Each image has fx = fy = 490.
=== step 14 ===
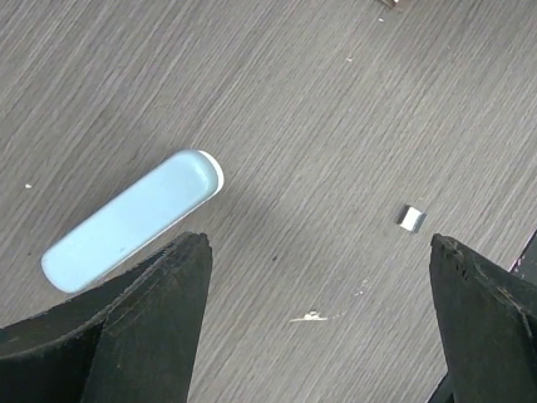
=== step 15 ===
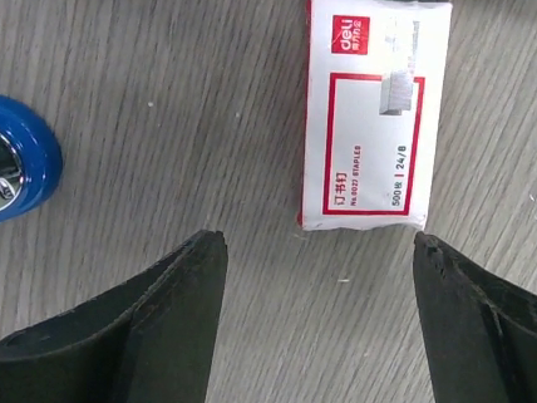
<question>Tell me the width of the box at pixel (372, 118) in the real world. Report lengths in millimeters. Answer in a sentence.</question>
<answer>The true width of the box at pixel (372, 118) is 38 millimeters.</answer>
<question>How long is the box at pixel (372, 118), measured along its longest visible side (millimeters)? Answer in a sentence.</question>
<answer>The actual length of the box at pixel (372, 118) is close to 66 millimeters.</answer>
